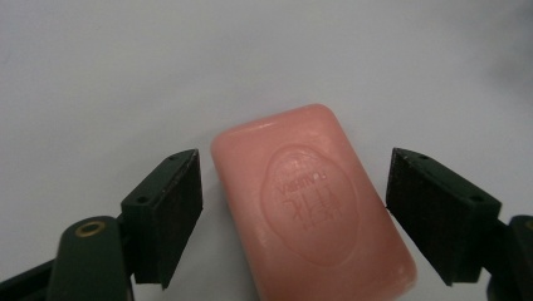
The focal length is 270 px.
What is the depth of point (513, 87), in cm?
15.5
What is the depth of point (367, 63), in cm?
15.6
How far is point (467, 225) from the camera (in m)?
0.06
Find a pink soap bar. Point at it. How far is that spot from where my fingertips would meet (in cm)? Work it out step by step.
Where the fingertips would meet: pixel (289, 168), depth ≈ 11.4 cm
Pink soap bar: pixel (326, 251), depth ≈ 8.9 cm
Forward = object depth - fingertip depth = 8.9 - 11.4 = -2.5 cm
Right of the fingertips ≈ 1.0 cm
Down from the fingertips ≈ 2.6 cm
Total distance = sqrt(forward^2 + right^2 + down^2) = sqrt((-2.5)^2 + 1.0^2 + 2.6^2) = 3.7 cm
